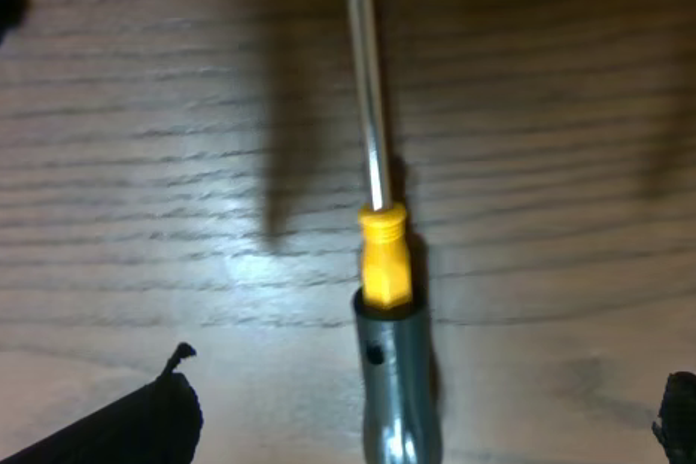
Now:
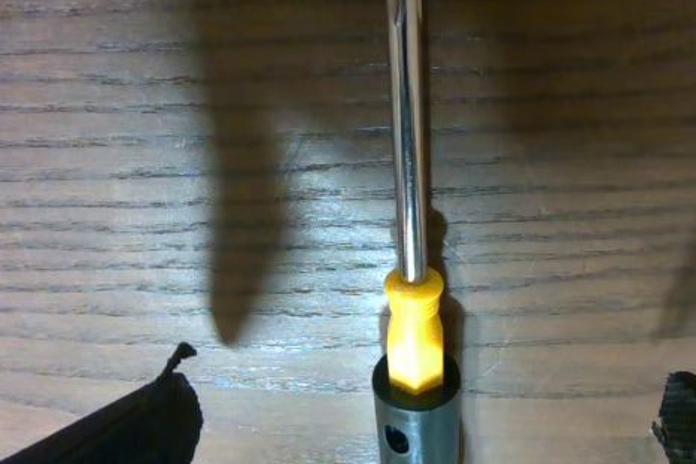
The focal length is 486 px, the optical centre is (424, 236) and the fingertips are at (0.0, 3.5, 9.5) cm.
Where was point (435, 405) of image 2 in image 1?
[405, 315]
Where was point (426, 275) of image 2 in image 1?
[391, 204]
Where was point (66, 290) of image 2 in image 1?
[88, 242]
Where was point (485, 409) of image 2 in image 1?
[453, 337]
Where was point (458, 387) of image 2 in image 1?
[426, 312]
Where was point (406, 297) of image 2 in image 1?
[374, 221]
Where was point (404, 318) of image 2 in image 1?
[374, 240]
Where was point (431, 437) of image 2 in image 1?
[404, 348]
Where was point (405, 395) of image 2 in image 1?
[379, 309]
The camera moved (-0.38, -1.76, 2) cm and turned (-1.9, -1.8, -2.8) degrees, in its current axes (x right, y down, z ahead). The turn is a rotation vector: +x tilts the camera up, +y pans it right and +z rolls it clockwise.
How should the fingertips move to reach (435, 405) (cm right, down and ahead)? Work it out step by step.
Match in image 1: (405, 315)
Lens distortion: small
Corrected for the turn = (405, 315) rotated by (1.9, 1.8, 2.8) degrees = (417, 298)
Shift in y = 298 - 405 = -107 px
Pixels from centre = 298 - 236 = 62 px
Depth = (focal length * move down - pixels from centre * move ahead) / shift = (486 * (-1.76) - 62 * 2) / (-107) = (-855.36 - 124) / (-107) = -979.36 / (-107) = 9.2 cm
Right of the camera = (x - centre x) * depth / focal length = (435 - 424) * 9.2 / 486 = 0.2 cm
Down from the camera = (y - centre y) * depth / focal length = (405 - 236) * 9.2 / 486 = 3.2 cm
Offset = (right, down, depth) - fingertips = (0.2, 3.2, 9.2) - (0.0, 3.5, 9.5) = (0.2, -0.3, -0.3) cm
Between the fingers? yes
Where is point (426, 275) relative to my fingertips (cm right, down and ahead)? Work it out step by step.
Match in image 1: (391, 204)
Lens distortion: small
Corrected for the turn = (391, 204) rotated by (1.9, 1.8, 2.8) degrees = (408, 187)
Shift in y = 187 - 275 = -88 px
Pixels from centre = 187 - 236 = -49 px
Depth = (focal length * move down - pixels from centre * move ahead) / shift = (486 * (-1.76) - (-49) * 2) / (-88) = (-855.36 - (-98)) / (-88) = -757.36 / (-88) = 8.6 cm
Right of the camera = (x - centre x) * depth / focal length = (426 - 424) * 8.6 / 486 = 0.0 cm
Down from the camera = (y - centre y) * depth / focal length = (275 - 236) * 8.6 / 486 = 0.7 cm
Offset = (right, down, depth) - fingertips = (0.0, 0.7, 8.6) - (0.0, 3.5, 9.5) = (0.0, -2.8, -0.9) cm
Between the fingers? no
